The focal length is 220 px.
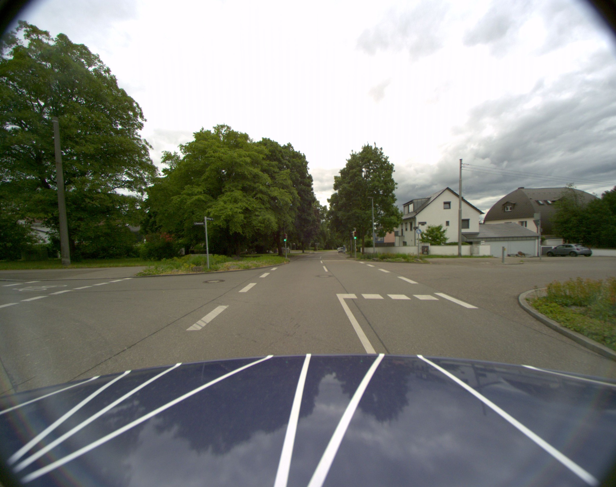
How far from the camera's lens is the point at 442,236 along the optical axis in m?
24.1

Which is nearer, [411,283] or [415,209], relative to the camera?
[411,283]

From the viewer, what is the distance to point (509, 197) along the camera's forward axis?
3856cm

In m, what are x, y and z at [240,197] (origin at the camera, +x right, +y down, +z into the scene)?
(-6.30, -4.49, 19.93)

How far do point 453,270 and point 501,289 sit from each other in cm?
473

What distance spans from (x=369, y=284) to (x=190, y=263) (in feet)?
35.3

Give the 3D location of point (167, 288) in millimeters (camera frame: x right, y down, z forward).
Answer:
(-5429, 1639, 8301)

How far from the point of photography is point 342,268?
48.9ft

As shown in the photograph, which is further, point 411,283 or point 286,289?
point 411,283

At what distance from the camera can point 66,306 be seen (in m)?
6.24

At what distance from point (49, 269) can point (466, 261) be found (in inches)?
1148

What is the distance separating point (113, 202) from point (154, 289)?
43.4 feet

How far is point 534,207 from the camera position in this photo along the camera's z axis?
3414cm

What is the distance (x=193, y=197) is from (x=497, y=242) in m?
35.4

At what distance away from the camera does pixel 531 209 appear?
34256 millimetres

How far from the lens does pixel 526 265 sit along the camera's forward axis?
1551 centimetres

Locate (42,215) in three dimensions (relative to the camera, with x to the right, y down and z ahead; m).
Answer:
(-19.77, -2.24, 16.01)

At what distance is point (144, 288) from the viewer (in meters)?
8.40

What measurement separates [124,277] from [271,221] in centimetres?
1104

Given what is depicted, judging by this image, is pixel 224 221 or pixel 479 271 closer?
pixel 479 271

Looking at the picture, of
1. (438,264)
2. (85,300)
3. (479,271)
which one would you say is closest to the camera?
(85,300)

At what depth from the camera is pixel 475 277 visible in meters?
10.2

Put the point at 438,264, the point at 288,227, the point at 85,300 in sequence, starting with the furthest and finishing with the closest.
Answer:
the point at 288,227 → the point at 438,264 → the point at 85,300
